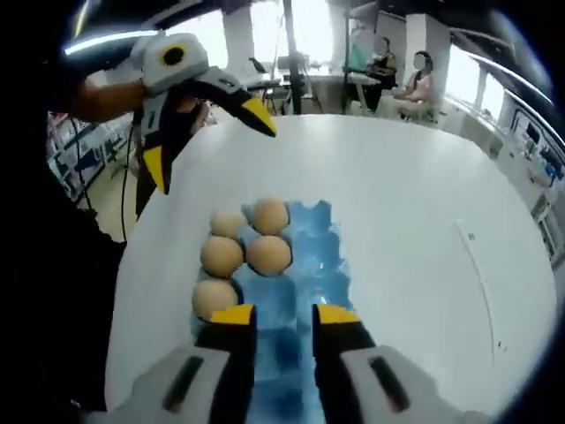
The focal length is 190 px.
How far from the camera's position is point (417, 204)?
24.7cm

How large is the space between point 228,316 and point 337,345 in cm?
5.9

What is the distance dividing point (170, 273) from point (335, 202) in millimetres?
249

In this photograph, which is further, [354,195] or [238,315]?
[354,195]

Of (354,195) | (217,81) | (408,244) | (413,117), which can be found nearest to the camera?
(217,81)

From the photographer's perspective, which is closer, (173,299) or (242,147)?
(173,299)

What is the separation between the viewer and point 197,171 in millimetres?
349

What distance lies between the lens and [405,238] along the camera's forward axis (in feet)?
0.69

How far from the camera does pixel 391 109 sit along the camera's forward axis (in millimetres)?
1470

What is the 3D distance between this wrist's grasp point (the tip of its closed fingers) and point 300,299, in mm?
24

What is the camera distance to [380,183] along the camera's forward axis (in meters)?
0.28

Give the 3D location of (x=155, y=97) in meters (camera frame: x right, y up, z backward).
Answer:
(-0.144, 0.134, -0.137)

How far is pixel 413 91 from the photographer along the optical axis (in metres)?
1.31

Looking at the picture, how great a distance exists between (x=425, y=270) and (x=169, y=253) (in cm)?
34.1

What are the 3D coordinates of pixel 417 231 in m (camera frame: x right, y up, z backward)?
(0.187, -0.021, -0.214)

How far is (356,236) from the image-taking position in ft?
0.72

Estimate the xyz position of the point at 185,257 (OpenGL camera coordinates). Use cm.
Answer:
(-13.1, -5.3, -21.8)

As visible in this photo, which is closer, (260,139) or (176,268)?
(176,268)

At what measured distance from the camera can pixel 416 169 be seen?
311 millimetres

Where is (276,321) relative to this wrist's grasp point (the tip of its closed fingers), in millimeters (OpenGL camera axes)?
(-18, -32, -11)

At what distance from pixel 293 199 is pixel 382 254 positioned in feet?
0.48

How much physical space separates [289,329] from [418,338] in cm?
14.3

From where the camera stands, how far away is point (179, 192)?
1.023 ft

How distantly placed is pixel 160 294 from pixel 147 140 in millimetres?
181

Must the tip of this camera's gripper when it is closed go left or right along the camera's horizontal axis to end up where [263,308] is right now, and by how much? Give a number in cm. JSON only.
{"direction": "left", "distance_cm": 3.0}

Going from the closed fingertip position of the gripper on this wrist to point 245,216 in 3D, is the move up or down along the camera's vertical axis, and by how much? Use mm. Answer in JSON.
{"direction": "up", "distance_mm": 56}

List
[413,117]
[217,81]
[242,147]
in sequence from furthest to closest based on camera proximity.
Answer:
[413,117]
[242,147]
[217,81]
